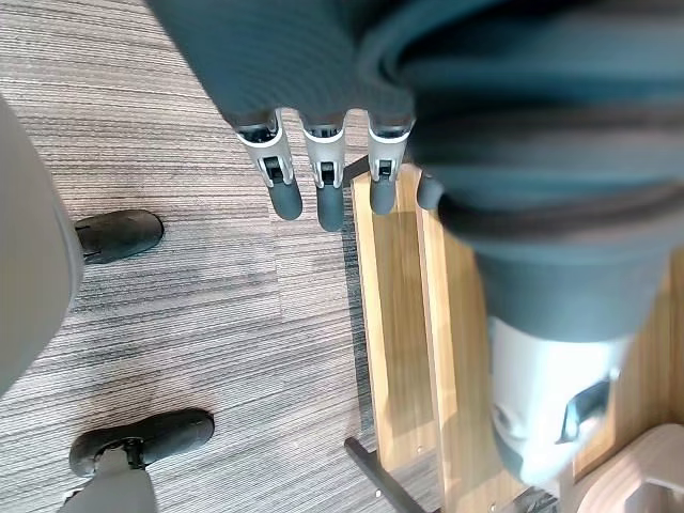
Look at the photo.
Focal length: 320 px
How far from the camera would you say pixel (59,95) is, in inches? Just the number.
16.9
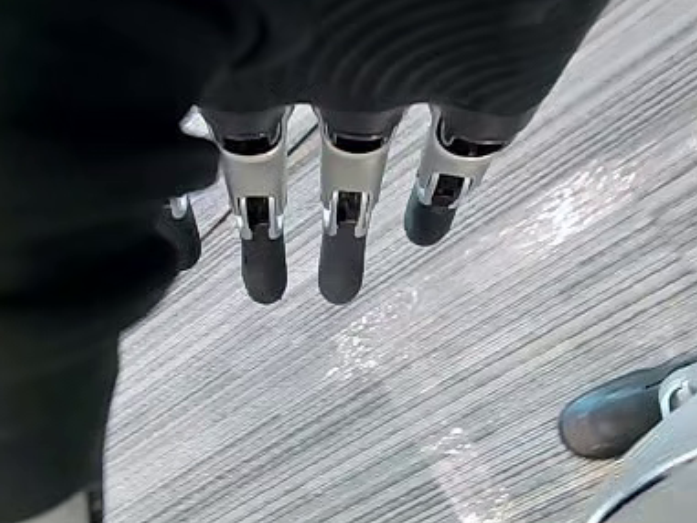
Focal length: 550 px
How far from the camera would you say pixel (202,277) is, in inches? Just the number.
26.6
